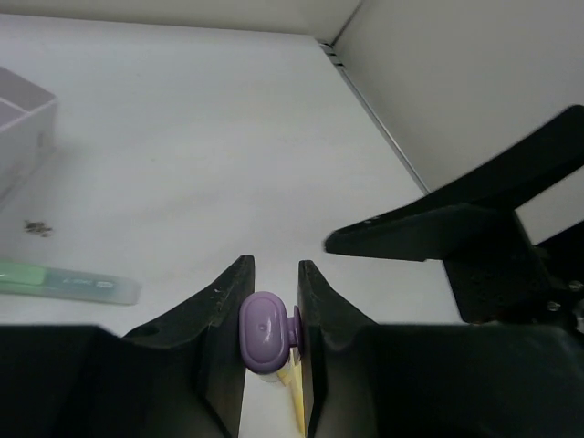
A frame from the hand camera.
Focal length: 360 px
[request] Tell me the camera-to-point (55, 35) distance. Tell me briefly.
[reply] 410 mm, roughly.
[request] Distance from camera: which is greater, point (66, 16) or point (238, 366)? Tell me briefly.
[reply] Point (66, 16) is farther.
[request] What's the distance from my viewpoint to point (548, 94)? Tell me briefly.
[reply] 624 mm.
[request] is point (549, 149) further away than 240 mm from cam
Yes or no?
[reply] no
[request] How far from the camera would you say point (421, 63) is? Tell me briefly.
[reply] It's about 743 mm away.
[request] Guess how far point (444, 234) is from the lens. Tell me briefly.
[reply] Looks like 173 mm.
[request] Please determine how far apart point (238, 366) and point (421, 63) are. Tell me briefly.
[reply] 795 mm or so.
